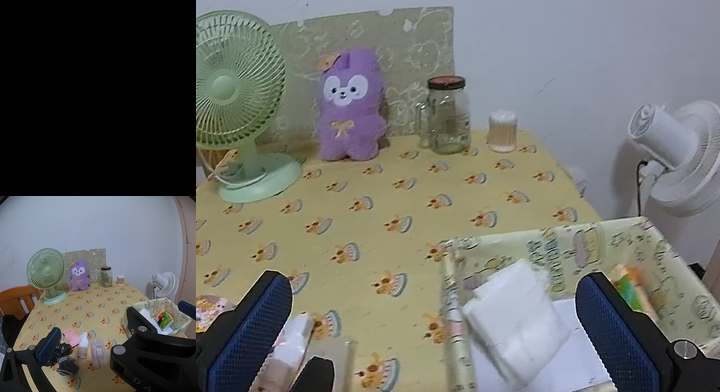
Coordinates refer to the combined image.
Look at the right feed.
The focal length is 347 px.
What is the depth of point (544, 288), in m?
0.265
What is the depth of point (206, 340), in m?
0.067
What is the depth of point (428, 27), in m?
0.676
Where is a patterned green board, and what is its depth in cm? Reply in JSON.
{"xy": [413, 44], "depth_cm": 69.0}
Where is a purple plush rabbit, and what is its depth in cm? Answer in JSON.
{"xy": [349, 114], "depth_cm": 63.6}
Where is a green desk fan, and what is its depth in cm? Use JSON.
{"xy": [222, 105], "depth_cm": 43.1}
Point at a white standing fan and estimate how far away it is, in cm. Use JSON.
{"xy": [683, 155], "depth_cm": 63.0}
